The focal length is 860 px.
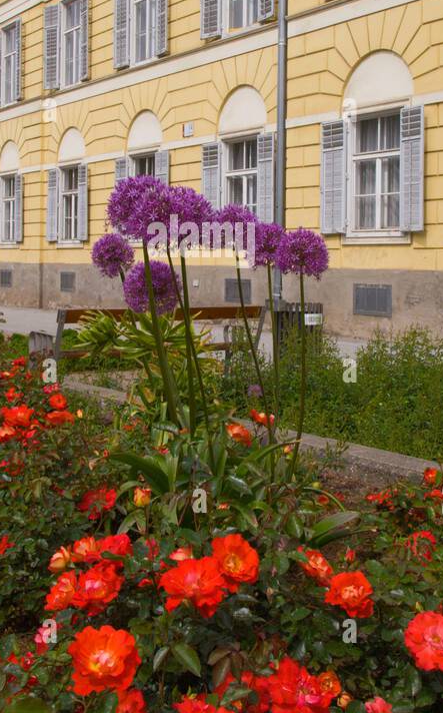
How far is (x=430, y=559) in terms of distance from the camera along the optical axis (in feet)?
9.03

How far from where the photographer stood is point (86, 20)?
19.0m

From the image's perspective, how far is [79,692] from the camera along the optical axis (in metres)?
1.68

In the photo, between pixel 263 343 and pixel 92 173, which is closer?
pixel 263 343

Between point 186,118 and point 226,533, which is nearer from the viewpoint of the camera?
point 226,533

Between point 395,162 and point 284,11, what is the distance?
11.0ft

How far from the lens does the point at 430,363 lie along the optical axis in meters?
6.49

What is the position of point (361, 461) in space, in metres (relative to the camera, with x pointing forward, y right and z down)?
(3.97, 0.63, 0.47)

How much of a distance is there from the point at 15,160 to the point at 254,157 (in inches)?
374

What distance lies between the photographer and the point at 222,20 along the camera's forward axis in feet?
49.1

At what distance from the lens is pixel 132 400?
4.62m

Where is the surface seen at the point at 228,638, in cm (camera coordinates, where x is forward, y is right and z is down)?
(213, 2, 67)

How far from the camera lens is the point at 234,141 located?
49.8 ft

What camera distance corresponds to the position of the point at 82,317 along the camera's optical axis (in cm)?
863

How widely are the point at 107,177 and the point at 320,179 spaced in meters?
6.86

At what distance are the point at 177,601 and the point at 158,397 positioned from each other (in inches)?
72.7

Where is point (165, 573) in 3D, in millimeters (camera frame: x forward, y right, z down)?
(2032, -130, 496)

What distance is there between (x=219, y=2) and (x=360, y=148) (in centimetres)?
445

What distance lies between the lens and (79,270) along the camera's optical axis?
1907 cm

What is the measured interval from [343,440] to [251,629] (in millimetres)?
2286

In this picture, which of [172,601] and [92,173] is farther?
[92,173]

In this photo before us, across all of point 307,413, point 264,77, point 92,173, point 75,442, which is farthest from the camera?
point 92,173

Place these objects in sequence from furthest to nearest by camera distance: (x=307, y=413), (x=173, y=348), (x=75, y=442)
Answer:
(x=307, y=413) > (x=173, y=348) > (x=75, y=442)
